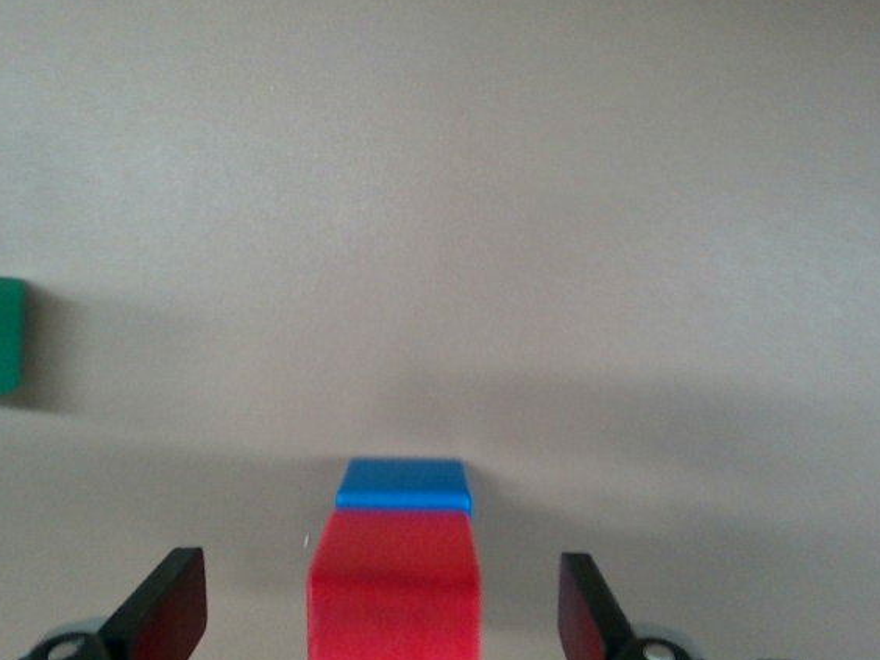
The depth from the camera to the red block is 0.167 m.
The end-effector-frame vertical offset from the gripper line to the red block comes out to 0.019 m down.
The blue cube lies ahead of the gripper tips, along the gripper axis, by 0.067 m.
